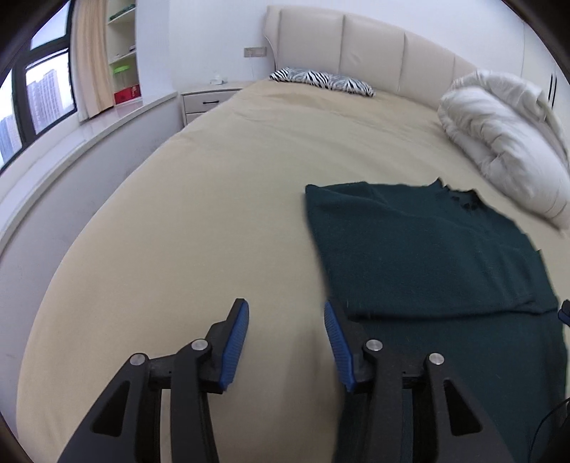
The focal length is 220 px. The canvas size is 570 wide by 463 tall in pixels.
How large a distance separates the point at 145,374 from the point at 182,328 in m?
0.094

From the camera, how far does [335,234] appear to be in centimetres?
20.0

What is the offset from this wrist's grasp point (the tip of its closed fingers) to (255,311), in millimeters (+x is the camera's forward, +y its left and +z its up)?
(29, 22, -14)

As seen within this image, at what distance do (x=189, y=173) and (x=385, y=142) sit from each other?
414mm

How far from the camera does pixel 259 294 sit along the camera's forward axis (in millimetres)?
169

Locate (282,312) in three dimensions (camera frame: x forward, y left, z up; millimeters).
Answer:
(161, 2, -50)

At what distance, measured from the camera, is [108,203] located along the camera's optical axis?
9.38 inches

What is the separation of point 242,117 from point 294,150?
0.234 metres

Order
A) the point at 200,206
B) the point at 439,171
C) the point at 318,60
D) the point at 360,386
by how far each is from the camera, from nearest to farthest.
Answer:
1. the point at 360,386
2. the point at 200,206
3. the point at 439,171
4. the point at 318,60

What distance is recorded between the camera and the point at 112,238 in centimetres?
19.7

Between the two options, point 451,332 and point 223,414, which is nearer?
point 223,414

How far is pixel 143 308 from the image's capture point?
0.151 m

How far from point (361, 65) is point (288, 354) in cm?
169.4

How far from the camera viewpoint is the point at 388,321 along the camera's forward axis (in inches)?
5.77

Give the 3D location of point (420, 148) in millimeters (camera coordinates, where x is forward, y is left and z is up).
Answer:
(444, -350, 253)

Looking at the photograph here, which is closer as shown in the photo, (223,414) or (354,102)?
(223,414)

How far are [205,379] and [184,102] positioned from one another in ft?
6.028

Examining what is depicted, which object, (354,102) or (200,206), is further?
(354,102)

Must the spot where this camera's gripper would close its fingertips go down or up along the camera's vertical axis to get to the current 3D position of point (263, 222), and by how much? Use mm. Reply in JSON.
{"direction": "up", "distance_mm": 60}

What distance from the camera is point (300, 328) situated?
153mm

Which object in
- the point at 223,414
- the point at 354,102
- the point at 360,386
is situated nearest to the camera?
the point at 360,386

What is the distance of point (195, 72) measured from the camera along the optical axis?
4.311ft

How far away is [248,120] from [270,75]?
0.899 meters

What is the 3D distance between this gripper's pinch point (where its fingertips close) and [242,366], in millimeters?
54

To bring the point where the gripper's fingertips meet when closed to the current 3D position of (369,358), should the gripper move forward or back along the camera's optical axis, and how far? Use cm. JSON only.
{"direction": "back", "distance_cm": 6.1}

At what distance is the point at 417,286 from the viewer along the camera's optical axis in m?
0.166

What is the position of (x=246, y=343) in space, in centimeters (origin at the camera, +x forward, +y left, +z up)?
(14.3, 2.7, -6.9)
